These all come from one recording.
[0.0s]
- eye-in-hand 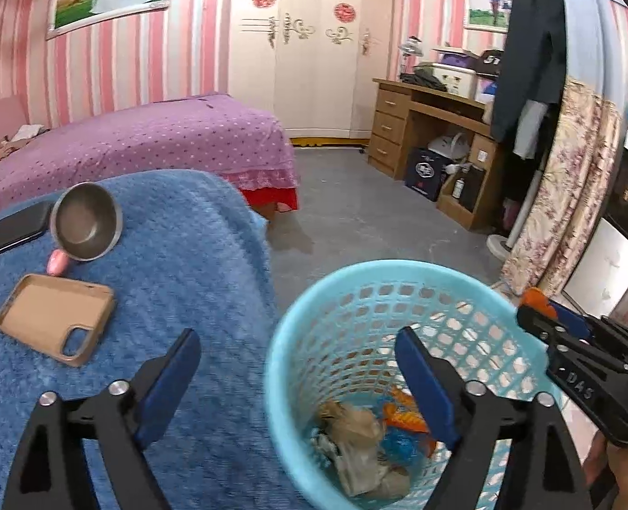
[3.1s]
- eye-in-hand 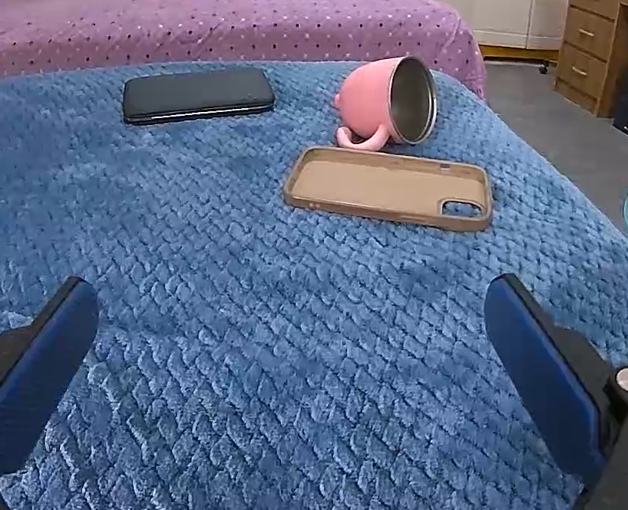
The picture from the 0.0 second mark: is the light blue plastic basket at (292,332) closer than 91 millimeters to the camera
No.
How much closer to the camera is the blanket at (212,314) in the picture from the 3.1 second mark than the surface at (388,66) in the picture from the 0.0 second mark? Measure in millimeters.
2031
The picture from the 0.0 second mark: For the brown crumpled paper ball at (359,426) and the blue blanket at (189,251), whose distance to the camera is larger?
brown crumpled paper ball
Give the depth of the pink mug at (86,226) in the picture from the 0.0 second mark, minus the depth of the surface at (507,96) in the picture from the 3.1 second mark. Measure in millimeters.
-1801
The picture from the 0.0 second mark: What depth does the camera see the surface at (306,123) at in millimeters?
2337
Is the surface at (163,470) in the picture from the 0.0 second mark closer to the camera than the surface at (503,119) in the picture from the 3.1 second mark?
Yes.
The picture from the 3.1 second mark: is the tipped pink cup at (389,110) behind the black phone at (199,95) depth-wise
No.
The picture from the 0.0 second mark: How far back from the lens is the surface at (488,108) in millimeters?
1049
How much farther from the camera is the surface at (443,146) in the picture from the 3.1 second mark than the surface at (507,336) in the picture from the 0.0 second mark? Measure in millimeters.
170
